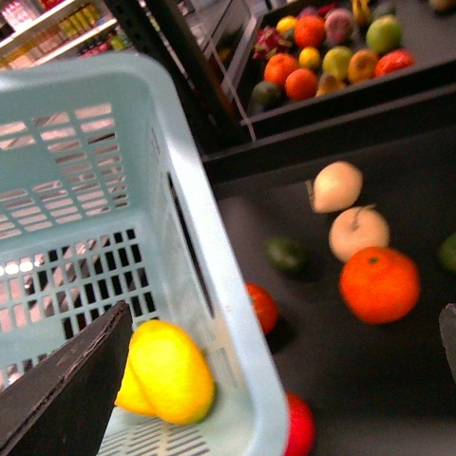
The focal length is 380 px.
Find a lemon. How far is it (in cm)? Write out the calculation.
Pixel: (163, 370)
Endpoints: (160, 418), (182, 330)
Span in the image = √((182 − 160)² + (418 − 330)²) = 91 px
True span ≈ 6.7 cm
Depth = focal length × true span ÷ span in the image = 380 × 6.7 ÷ 91 = 28.0 cm
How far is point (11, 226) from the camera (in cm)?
36.8
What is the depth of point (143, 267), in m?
0.392
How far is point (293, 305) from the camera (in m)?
0.576
